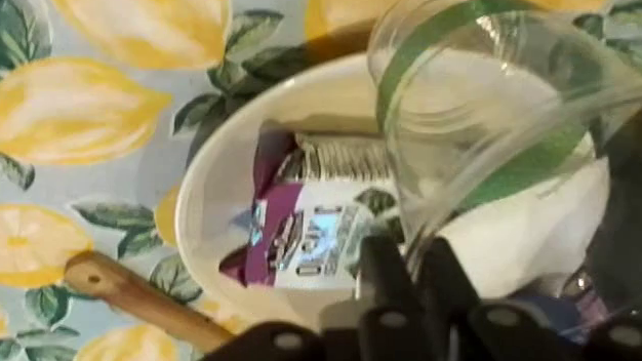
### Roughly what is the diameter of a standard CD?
about 12 cm

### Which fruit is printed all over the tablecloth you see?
lemons

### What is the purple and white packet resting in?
a pale bowl

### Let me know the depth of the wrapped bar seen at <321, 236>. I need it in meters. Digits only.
0.37

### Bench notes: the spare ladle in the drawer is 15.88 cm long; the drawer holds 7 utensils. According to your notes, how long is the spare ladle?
15.88 cm

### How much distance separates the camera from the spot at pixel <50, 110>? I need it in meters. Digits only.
0.35

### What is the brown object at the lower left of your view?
a wooden handle

